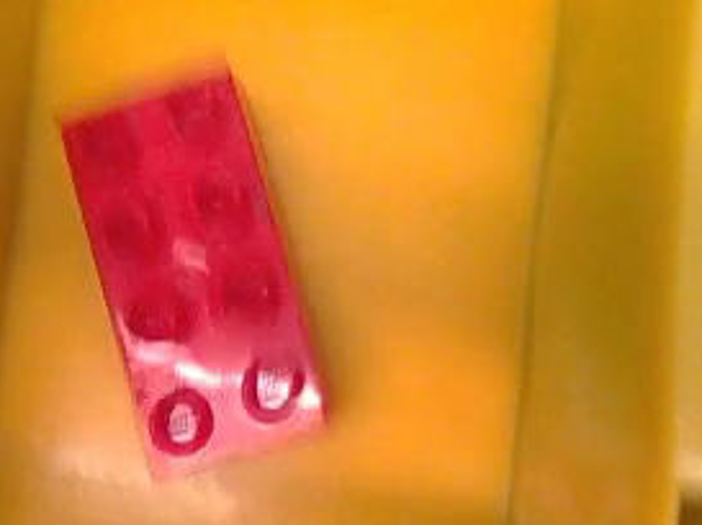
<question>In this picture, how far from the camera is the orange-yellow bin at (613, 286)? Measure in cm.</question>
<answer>The distance from the camera to the orange-yellow bin at (613, 286) is 13.2 cm.</answer>
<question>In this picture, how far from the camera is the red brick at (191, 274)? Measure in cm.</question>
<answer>The distance from the camera to the red brick at (191, 274) is 17.3 cm.</answer>
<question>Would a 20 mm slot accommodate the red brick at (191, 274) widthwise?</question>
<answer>Nope</answer>
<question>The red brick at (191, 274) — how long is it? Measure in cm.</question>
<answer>In real life, the red brick at (191, 274) is about 6.3 cm long.</answer>
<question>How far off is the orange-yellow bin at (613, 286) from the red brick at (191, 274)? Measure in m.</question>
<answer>The estimated distance from the orange-yellow bin at (613, 286) to the red brick at (191, 274) is 0.070 m.</answer>
